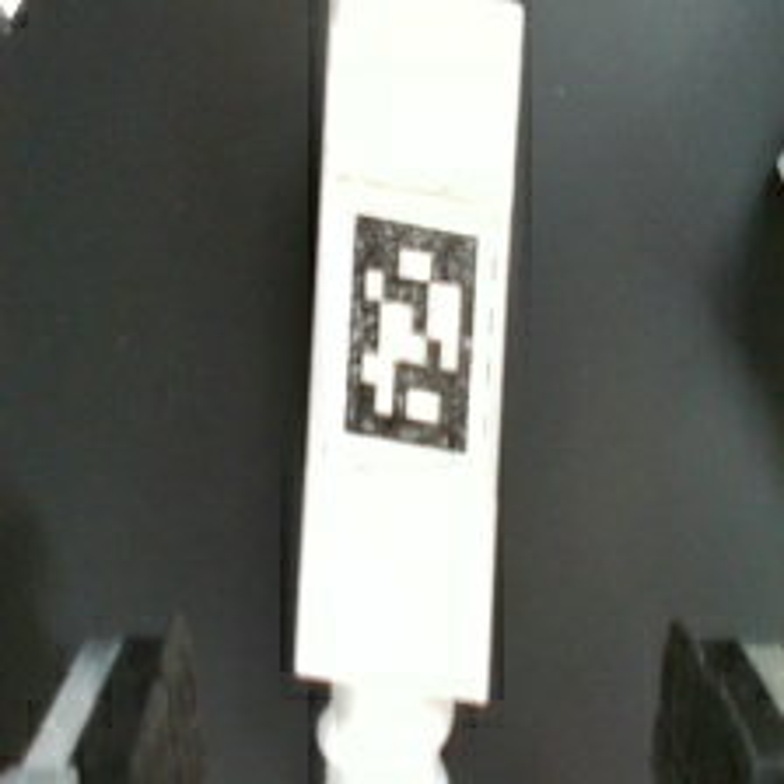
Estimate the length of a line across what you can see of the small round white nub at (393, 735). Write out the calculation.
Real span: about 2.2 cm
Edge pixels: (320, 735), (446, 735)
Span in the image = 446 - 320 = 126 px
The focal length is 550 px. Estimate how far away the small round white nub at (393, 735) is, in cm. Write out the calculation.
Depth = focal length * real span / span in the image = 550 * 2.2 / 126 = 9.6 cm
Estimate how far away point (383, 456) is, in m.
0.09
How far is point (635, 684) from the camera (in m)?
0.12
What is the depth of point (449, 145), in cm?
8.7
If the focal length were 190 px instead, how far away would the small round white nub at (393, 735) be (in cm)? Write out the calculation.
Depth = focal length * real span / span in the image = 190 * 2.2 / 126 = 3.3 cm
